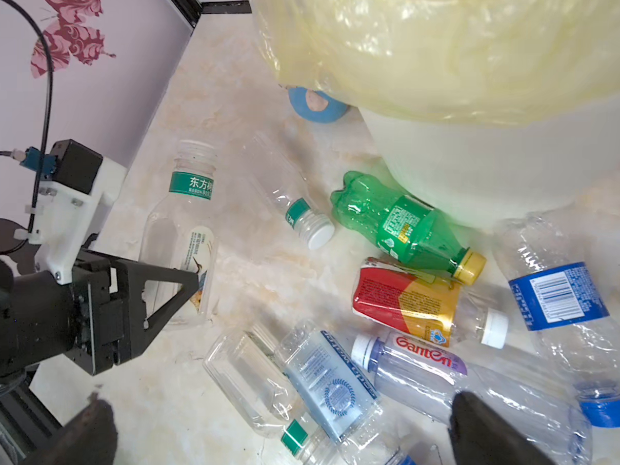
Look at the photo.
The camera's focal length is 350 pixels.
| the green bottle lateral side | right |
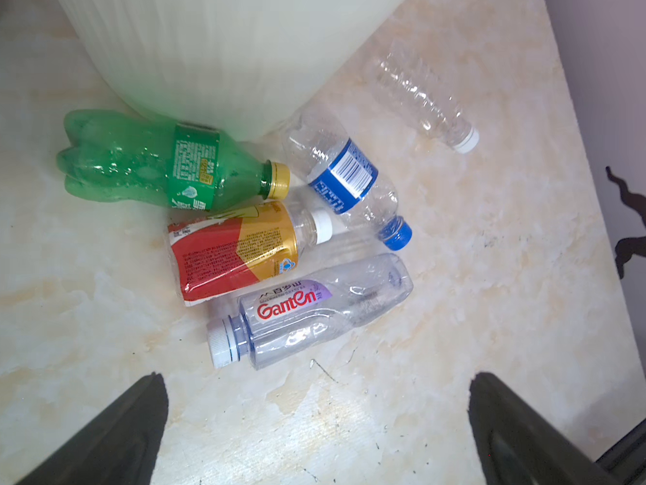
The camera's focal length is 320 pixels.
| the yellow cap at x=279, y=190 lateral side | left |
